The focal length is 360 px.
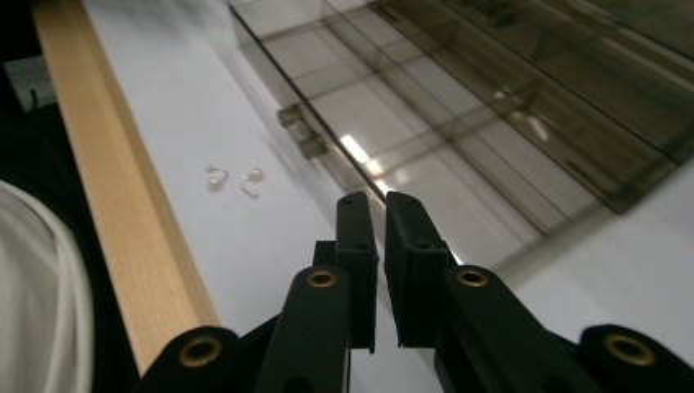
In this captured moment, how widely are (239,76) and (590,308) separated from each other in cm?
22.6

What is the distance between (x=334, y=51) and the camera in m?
0.25

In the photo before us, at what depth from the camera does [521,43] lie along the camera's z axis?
181 millimetres

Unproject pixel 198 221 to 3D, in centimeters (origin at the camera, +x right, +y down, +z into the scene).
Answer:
(-6.9, 1.2, 16.5)

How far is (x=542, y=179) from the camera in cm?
18.6

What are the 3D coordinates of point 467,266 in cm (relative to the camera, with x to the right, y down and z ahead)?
(2.3, 1.4, 6.9)

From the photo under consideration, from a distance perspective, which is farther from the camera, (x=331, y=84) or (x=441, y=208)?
(x=331, y=84)

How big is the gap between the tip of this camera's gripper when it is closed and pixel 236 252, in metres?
0.07

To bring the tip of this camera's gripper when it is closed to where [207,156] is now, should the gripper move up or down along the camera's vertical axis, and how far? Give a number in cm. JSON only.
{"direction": "up", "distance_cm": 2.8}

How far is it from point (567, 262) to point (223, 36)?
0.26 metres

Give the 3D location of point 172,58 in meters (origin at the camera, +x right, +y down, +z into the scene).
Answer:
(-0.117, -0.093, 0.238)

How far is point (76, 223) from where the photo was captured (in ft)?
0.66

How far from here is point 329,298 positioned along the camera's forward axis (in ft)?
0.20

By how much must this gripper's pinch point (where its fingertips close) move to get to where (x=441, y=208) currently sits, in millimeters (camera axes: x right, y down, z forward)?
(37, 0, 61)

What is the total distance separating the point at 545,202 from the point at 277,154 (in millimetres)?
140

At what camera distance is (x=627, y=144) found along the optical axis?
0.15 m

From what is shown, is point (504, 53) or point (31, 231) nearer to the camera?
point (31, 231)

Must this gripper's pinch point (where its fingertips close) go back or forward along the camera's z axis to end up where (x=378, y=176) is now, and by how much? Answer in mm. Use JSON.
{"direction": "forward", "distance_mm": 72}

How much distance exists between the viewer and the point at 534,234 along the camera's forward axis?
0.17 metres

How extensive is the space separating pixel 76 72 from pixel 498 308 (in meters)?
0.32

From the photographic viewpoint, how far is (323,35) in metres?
0.26

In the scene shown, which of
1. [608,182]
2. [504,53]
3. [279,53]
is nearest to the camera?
[608,182]

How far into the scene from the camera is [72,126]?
0.23 metres

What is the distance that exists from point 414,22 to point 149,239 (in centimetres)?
22.7

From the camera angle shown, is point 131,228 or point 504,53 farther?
point 504,53

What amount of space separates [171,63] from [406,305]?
235 millimetres

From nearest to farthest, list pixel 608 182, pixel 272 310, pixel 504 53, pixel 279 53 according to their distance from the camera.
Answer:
pixel 272 310, pixel 608 182, pixel 504 53, pixel 279 53
